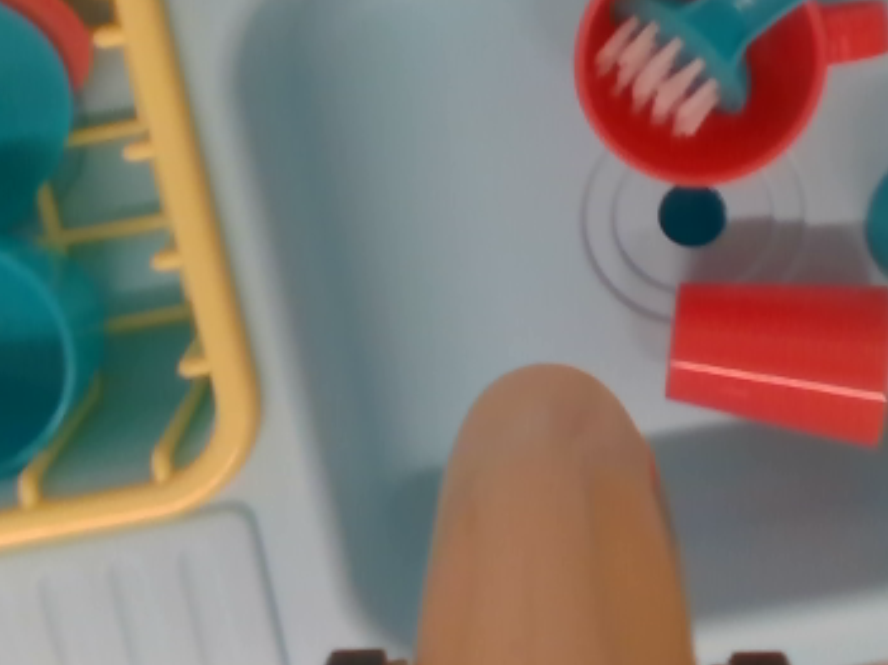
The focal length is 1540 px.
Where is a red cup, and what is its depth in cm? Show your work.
Position in the image: (783, 355)
Edge pixels: (776, 423), (784, 287)
Size in pixels = sqrt((784 - 776)^2 + (423 - 287)^2) = 136 px
Actual size: about 3.4 cm
Depth = focal length * actual size / size in pixels = 1540 * 3.4 / 136 = 38.5 cm
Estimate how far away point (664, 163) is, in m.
0.36
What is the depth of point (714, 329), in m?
0.38
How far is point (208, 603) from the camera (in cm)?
35.6
